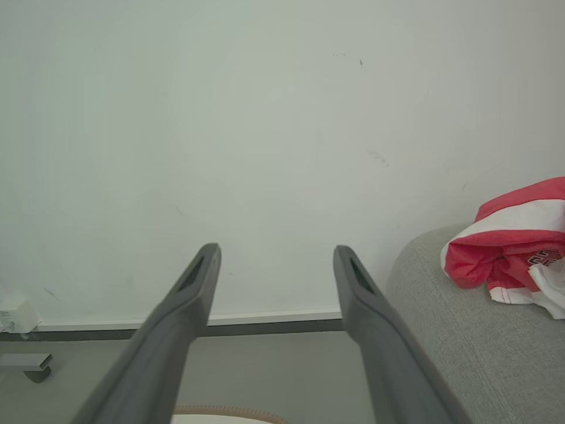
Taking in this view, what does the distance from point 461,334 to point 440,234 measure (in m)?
0.192

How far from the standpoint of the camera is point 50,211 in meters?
0.680

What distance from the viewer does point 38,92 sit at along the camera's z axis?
1.893 feet

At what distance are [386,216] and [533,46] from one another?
36.0 centimetres

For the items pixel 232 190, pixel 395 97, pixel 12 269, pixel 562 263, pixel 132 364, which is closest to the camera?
pixel 132 364

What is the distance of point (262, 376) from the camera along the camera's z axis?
0.633 metres

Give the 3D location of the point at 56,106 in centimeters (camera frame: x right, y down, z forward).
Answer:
(-46.4, -21.6, 58.4)

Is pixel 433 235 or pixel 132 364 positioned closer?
pixel 132 364

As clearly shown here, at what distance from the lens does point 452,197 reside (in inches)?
22.30

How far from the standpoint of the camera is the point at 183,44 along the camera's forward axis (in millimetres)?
519

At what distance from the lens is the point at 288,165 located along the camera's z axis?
1.898 feet

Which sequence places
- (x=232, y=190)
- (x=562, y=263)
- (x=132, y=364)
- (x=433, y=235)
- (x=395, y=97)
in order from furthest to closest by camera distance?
1. (x=232, y=190)
2. (x=395, y=97)
3. (x=433, y=235)
4. (x=562, y=263)
5. (x=132, y=364)

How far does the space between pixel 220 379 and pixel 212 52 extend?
688 millimetres

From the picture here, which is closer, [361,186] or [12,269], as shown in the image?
[361,186]

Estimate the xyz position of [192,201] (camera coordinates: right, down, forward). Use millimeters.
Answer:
(-201, -22, 630)

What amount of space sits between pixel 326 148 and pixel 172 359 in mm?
528

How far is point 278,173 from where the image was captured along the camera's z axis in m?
0.587

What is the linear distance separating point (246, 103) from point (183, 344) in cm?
52.7

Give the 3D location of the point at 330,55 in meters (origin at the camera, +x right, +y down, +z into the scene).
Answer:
(0.080, -0.263, 0.502)

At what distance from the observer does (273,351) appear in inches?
27.29

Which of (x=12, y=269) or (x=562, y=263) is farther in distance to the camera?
(x=12, y=269)

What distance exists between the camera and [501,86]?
1.599 ft

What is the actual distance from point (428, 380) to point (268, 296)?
680 millimetres
